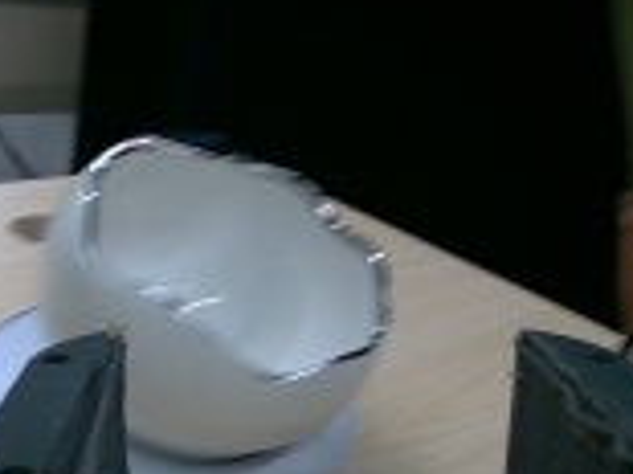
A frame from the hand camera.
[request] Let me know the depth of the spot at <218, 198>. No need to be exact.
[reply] about 39 centimetres
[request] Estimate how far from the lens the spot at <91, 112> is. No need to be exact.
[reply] about 155 centimetres
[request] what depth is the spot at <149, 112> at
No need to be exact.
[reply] about 155 centimetres
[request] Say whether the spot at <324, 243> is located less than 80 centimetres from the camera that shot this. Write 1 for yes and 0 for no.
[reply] 1
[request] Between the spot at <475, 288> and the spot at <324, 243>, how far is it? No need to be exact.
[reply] about 25 centimetres
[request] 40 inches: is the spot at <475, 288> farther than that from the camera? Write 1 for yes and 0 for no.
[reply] 0
